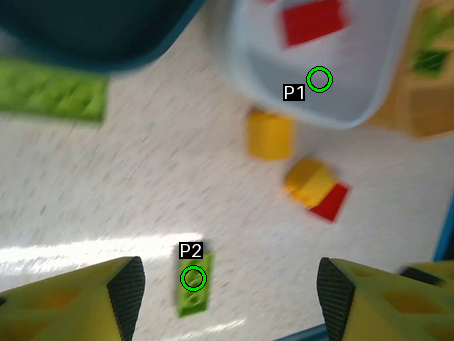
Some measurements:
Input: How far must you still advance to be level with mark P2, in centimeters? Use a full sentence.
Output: The gripper's remaining advance to be level with mark P2 is 11.8 cm.
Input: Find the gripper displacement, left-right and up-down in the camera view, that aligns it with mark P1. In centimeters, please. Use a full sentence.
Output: For a straight-on approach to mark P1, shift the end effector 9.1 cm right and 2.7 cm up.
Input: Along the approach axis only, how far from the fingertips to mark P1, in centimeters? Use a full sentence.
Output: Looking down the gripper's axis, the fingertips are behind mark P1 by 23.3 cm.
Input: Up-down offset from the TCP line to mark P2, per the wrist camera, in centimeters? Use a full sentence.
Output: In the wrist view, the vertical jog that puts the tool tip in line with mark P2 is 13.7 cm down.
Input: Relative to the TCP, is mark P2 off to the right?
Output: no
